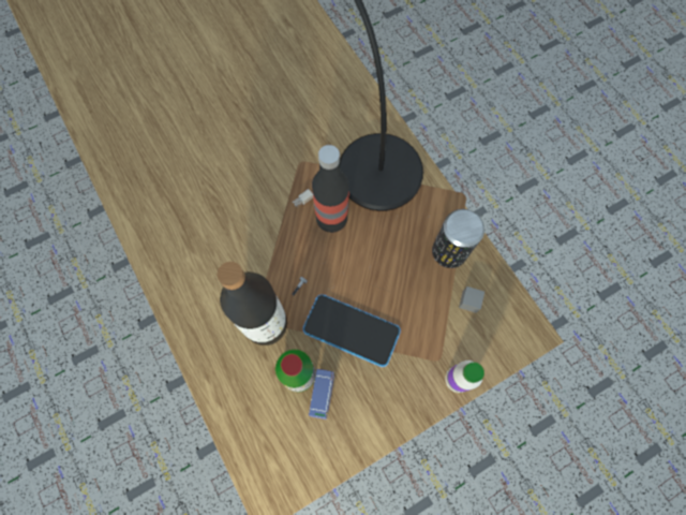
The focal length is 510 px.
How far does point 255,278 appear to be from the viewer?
684 millimetres

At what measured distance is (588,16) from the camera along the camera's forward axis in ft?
7.07

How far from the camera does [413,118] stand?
1.99 meters

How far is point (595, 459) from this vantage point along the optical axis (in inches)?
62.54

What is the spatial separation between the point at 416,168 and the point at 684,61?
1806 millimetres

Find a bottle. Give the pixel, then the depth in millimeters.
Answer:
[251, 304], 667 millimeters

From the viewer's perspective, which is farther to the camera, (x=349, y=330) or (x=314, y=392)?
(x=349, y=330)

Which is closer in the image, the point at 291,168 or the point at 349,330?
the point at 349,330

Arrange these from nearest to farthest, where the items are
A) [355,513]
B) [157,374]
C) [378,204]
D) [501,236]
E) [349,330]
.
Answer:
[349,330] → [378,204] → [355,513] → [157,374] → [501,236]

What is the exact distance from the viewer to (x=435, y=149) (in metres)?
1.95

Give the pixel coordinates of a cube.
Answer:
[472, 299]

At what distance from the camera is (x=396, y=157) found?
0.97 m

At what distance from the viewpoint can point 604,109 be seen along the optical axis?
200.5 cm

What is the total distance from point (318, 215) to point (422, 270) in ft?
0.70

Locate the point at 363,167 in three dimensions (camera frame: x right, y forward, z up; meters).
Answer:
(0.040, 0.962, 0.170)

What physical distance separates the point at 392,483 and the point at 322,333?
0.92 metres

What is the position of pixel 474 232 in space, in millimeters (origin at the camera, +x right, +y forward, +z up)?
(210, 808, 40)

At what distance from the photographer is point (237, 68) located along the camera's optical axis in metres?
1.06

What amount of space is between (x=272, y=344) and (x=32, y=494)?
1220 mm
